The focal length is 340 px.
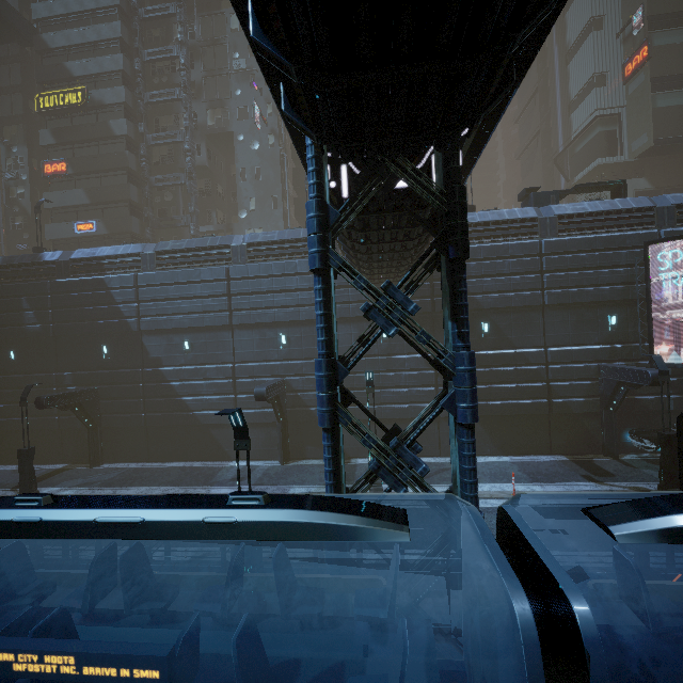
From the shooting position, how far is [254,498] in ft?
12.6

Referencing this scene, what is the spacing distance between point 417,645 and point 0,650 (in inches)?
165

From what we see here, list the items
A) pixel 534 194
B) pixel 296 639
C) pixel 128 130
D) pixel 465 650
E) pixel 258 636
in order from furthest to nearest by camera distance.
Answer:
1. pixel 128 130
2. pixel 534 194
3. pixel 465 650
4. pixel 296 639
5. pixel 258 636

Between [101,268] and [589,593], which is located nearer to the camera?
[589,593]

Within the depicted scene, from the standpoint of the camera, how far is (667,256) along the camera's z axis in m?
18.1

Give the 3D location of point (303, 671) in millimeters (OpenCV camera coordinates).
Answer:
(-445, 3884, 4016)

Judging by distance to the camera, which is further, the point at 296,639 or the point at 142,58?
the point at 142,58

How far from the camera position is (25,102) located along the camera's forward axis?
34469mm

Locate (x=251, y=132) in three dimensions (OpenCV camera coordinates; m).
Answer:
(-8.83, -20.43, 33.44)

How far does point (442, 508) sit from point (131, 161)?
39074 mm

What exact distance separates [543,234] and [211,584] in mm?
21569

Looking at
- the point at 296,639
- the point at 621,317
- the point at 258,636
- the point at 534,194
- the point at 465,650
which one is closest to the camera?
the point at 258,636

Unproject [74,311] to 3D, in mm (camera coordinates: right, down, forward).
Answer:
(-17087, -1944, 21828)

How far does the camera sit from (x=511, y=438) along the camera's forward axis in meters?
19.2

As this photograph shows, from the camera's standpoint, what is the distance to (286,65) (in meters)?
4.03

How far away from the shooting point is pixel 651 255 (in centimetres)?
1816

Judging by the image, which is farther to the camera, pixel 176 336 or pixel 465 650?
pixel 176 336

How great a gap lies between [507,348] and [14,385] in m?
31.1

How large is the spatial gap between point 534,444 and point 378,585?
1769cm

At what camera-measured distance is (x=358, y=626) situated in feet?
14.5

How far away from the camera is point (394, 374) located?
19688mm

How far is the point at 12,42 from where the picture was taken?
33688 mm

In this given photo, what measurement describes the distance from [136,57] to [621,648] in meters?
49.6
